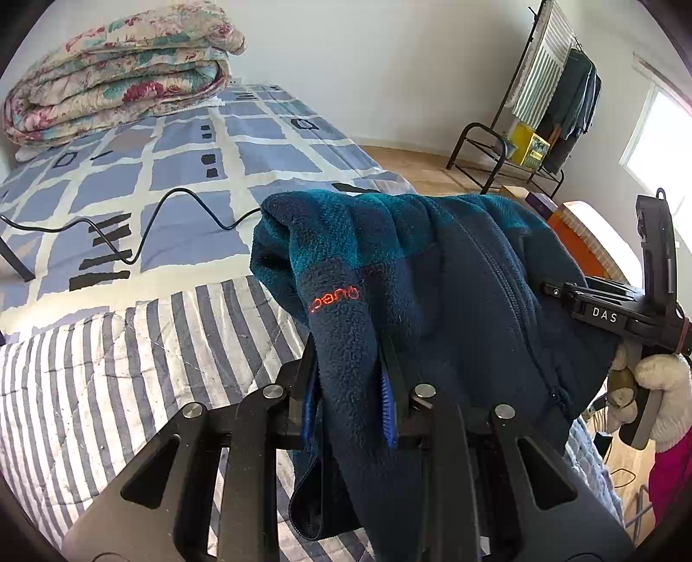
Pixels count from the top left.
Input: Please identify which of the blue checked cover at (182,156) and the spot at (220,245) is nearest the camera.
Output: The spot at (220,245).
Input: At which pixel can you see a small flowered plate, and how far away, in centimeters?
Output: No small flowered plate in view.
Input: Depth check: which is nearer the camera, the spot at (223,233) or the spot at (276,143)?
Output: The spot at (223,233).
